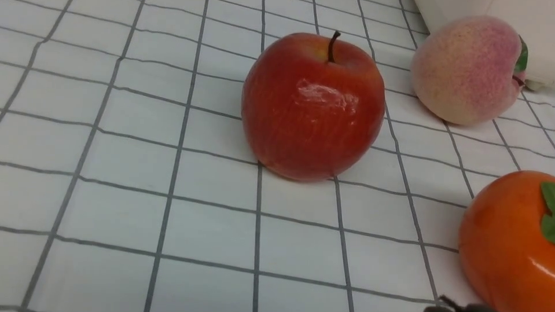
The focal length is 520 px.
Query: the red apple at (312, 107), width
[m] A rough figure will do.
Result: The span of the red apple at (312, 107) from edge to edge is 0.07 m.
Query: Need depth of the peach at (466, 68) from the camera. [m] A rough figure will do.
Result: The peach at (466, 68) is at a depth of 0.35 m.
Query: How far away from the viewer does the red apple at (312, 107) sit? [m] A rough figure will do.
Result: Along the camera's viewing axis, the red apple at (312, 107) is 0.25 m out.
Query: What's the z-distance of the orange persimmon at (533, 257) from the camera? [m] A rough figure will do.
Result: The orange persimmon at (533, 257) is at a depth of 0.23 m.
